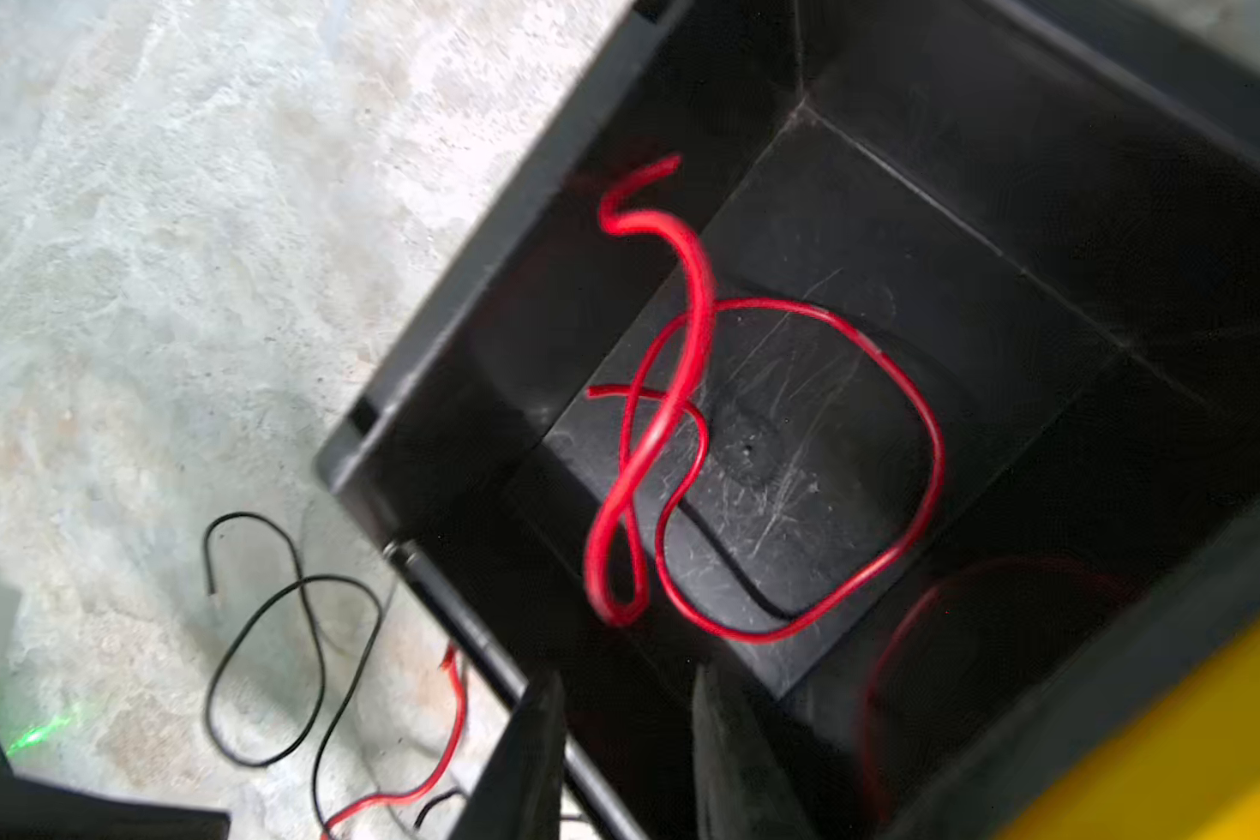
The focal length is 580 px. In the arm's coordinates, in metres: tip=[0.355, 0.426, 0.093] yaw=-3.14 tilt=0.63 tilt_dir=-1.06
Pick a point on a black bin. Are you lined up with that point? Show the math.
Black bin: pixel (1125, 252)
Where the gripper would land if lowered straight down: (707, 574)
Gap right in the image ~ 0.085 m
Gap up in the image ~ 0.071 m
Image right, in the arm's axes = (cos(yaw), sin(yaw)) = (cos(-3.14), sin(-3.14)) = (-1.000, -0.002)
Image up, in the arm's axes = (-sin(yaw), cos(yaw)) = (0.002, -1.000)
Move = gap right * image right + gap up * image up = 0.085 * (-1.000, -0.002) + 0.071 * (0.002, -1.000) = (-0.085, -0.071) m
Goal = tip + move = (0.355, 0.426) + (-0.085, -0.071) = (0.270, 0.355) m
Length of the move = sqrt((-0.085)**2 + (-0.071)**2) = 0.111 m
Lined up (within 0.02 m)? 0.111 >= 0.02, so no
